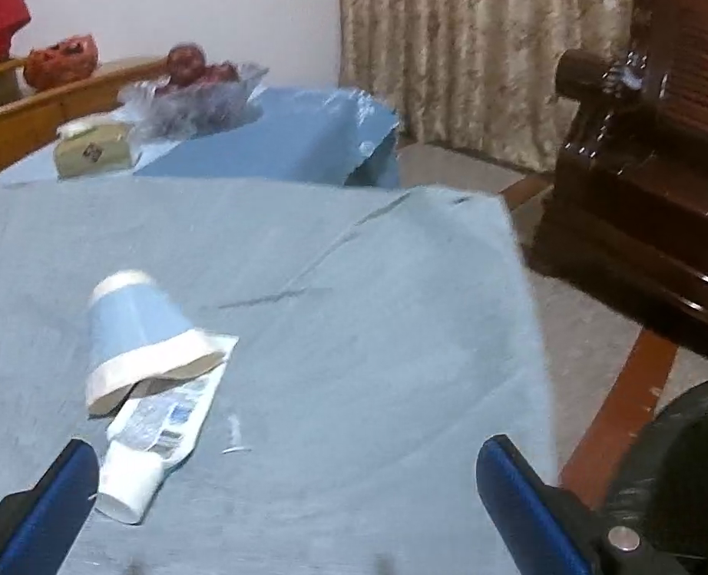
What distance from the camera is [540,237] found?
1.248 m

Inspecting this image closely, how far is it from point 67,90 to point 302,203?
111.4 centimetres

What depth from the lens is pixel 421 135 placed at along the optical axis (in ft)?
7.564

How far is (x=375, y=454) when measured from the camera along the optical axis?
22.2cm

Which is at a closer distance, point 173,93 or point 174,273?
point 174,273

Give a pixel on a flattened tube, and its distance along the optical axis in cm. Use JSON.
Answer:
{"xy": [153, 444], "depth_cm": 21.0}

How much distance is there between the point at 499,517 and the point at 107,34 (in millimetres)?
1948

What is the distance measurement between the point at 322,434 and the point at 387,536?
0.067 meters

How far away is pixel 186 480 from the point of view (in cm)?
20.6

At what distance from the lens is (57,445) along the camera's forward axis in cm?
21.5

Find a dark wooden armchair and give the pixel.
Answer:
(703, 144)

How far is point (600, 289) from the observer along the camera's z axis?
120.9cm

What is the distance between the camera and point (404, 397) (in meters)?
0.252

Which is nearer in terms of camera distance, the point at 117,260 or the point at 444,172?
the point at 117,260

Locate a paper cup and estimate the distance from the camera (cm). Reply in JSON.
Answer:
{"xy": [142, 332], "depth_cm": 24.3}

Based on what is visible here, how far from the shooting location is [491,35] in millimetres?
1845

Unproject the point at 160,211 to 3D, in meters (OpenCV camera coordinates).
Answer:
(-0.199, -0.081, 0.456)

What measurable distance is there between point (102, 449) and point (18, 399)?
8.5cm

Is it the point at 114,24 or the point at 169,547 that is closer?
the point at 169,547

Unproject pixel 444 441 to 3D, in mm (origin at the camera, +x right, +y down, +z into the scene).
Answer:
(46, 75, 222)
